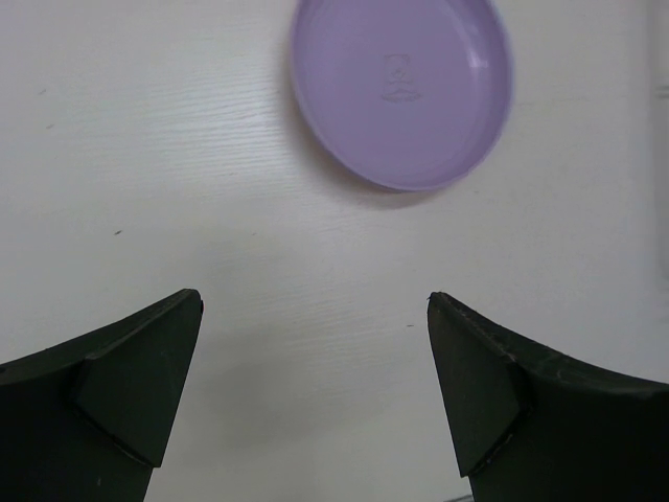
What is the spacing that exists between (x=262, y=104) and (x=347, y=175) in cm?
9.4

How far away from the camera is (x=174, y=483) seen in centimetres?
36.0

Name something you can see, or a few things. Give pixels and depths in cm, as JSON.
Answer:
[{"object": "purple plate", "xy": [402, 99], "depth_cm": 36.7}]

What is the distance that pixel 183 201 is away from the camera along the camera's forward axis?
34.1cm

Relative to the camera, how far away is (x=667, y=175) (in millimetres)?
426

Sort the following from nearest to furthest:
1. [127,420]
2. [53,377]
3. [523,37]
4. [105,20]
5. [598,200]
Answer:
1. [53,377]
2. [127,420]
3. [105,20]
4. [523,37]
5. [598,200]

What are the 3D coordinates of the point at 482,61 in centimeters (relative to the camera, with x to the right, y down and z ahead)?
(14.0, -17.4, 36.5)

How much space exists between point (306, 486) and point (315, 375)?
0.108 m

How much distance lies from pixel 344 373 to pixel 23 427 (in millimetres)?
331

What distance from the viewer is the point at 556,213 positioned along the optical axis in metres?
0.406

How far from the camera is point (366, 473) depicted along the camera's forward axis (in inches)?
15.47

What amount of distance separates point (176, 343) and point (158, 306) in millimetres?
13

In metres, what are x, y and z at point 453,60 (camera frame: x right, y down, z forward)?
(0.115, -0.178, 0.371)

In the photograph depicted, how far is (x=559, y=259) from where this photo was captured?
1.350 ft

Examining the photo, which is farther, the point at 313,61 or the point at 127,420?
the point at 313,61

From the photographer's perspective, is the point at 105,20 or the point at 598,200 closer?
the point at 105,20

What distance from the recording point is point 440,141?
37.1 centimetres

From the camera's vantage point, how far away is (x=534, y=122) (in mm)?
394
